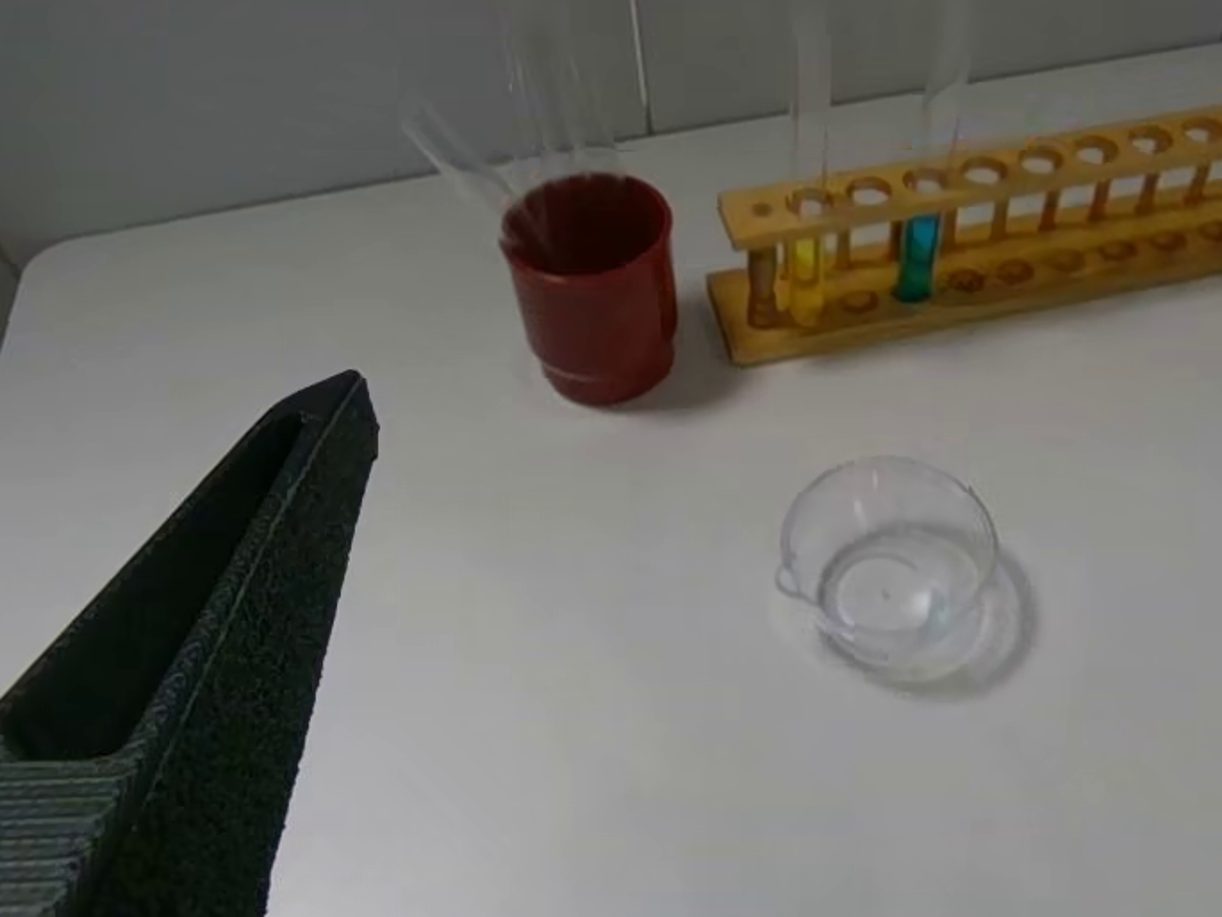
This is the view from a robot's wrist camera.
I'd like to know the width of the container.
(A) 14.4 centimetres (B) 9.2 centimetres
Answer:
B
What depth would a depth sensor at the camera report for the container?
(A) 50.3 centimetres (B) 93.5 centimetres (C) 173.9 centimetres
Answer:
A
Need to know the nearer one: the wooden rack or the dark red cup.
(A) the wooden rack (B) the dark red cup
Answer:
B
